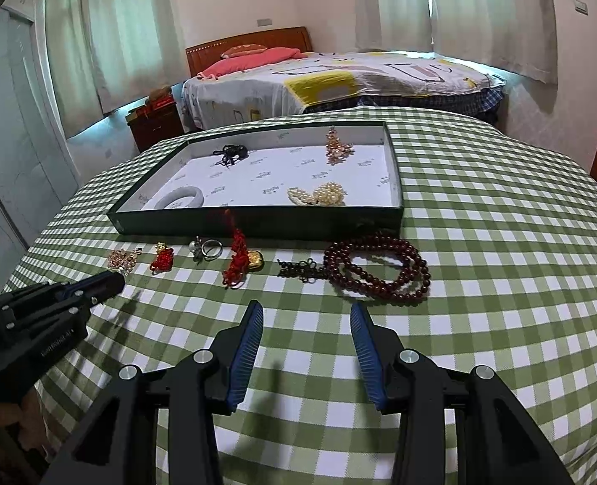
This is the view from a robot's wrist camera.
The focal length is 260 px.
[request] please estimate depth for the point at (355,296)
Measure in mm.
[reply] 169 mm or so.
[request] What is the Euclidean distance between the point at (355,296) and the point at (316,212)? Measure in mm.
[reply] I get 67 mm.
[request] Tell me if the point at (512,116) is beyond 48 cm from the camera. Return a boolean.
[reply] True
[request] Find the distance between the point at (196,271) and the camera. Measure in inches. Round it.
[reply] 8 in.
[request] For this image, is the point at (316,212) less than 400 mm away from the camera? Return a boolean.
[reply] True
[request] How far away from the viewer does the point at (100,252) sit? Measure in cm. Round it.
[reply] Approximately 26 cm.
